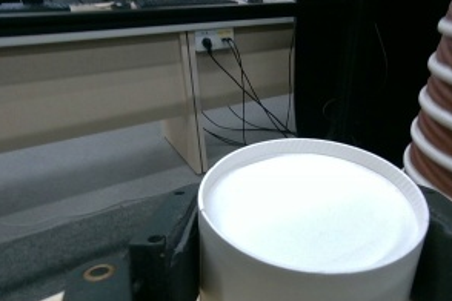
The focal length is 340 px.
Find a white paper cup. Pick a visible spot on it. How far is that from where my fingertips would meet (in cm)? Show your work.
Where the fingertips would meet: at (301, 203), depth ≈ 11.4 cm
White paper cup: at (312, 209), depth ≈ 8.5 cm
Ahead = object depth − fingertip depth = 8.5 − 11.4 = -2.9 cm
Right of the fingertips ≈ 0.0 cm
Down from the fingertips ≈ 0.0 cm
Total distance = √(ahead² + right² + down²) = √((-2.9)² + 0.0² + 0.0²) = 2.9 cm
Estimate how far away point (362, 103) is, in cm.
128.7
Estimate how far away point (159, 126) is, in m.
2.15
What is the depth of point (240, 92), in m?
1.52
